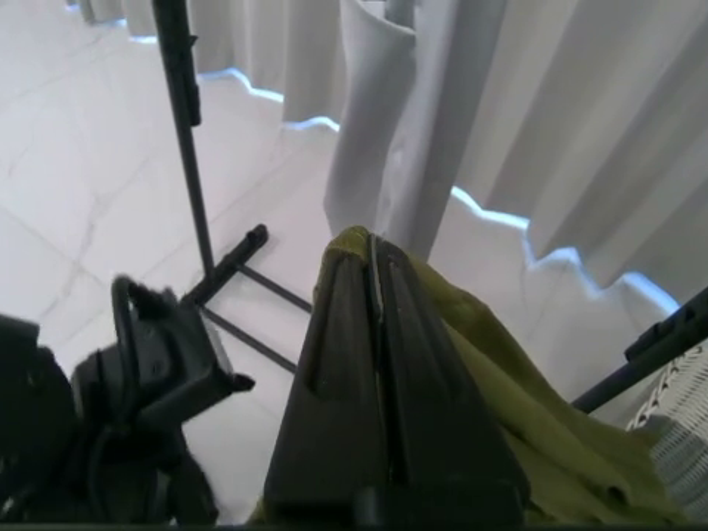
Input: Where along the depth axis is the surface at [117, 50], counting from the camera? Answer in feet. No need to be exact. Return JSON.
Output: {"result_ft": 5}
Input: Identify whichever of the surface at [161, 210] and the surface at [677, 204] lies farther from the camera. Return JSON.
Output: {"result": "surface at [161, 210]"}
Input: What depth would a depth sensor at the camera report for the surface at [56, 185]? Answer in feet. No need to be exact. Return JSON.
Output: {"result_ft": 4}
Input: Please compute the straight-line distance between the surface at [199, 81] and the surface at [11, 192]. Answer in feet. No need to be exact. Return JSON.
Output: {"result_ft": 2}
